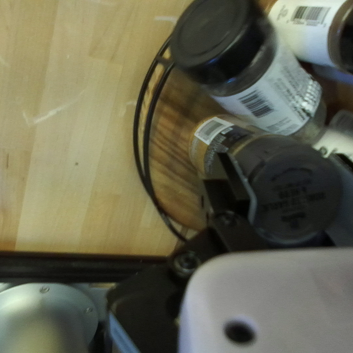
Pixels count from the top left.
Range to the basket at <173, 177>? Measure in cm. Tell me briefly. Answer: The basket at <173, 177> sits about 29.9 cm away.
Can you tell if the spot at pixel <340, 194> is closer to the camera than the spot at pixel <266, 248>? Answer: No.
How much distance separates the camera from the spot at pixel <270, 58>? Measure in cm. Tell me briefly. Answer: Roughly 20.0 cm from the viewpoint.
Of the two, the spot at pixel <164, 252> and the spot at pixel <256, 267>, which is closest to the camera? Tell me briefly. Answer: That's the spot at pixel <256, 267>.
